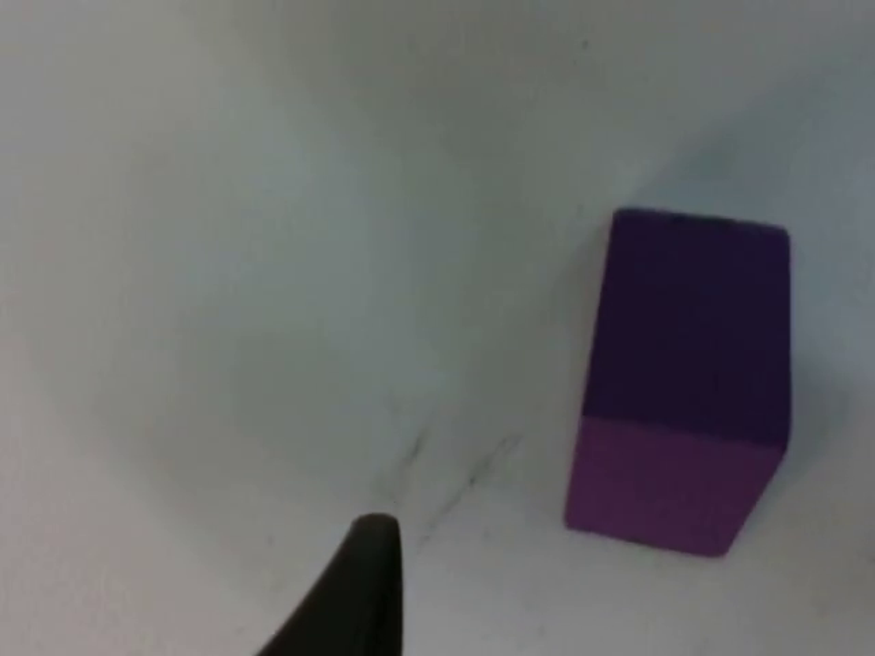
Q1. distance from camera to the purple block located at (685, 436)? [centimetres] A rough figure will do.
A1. 12 centimetres.

